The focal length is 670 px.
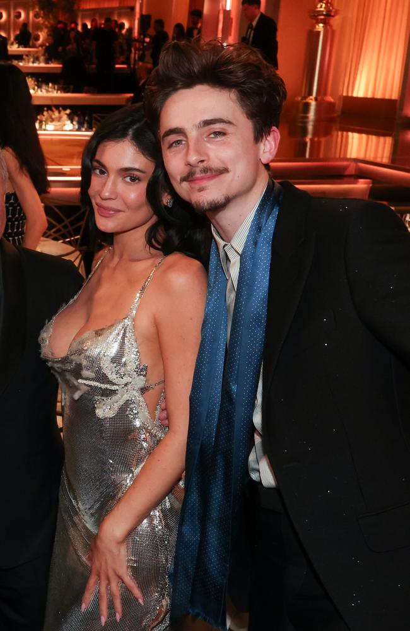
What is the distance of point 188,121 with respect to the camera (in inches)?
58.5

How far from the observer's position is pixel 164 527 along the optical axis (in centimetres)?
175

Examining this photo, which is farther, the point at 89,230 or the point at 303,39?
the point at 303,39

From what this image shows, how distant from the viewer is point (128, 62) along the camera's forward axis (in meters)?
16.5

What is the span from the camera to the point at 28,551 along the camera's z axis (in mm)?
1639

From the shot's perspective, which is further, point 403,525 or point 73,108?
point 73,108

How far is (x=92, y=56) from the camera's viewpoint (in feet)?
50.1

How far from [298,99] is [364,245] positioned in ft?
46.4

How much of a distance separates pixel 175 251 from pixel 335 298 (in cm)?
58

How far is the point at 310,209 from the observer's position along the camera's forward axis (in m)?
1.46

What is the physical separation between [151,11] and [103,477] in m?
20.9

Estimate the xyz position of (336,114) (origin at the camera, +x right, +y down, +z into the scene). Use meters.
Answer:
(3.11, -4.75, 15.88)

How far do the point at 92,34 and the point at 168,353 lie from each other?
50.6ft

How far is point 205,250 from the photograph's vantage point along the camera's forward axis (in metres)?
1.83

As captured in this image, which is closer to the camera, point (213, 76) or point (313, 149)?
point (213, 76)

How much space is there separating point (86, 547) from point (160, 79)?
1.18 metres

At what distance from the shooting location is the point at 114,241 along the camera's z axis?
1.88m

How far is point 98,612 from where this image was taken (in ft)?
5.56

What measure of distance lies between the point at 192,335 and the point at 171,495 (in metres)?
0.46

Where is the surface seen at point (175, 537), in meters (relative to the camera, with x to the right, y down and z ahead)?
(-0.08, 0.59, 1.77)

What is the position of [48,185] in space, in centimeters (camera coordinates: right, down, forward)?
(-84, -70, 361)

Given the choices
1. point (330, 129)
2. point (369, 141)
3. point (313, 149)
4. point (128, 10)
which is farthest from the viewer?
point (128, 10)

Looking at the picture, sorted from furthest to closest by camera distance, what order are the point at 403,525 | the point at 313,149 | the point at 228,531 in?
1. the point at 313,149
2. the point at 228,531
3. the point at 403,525
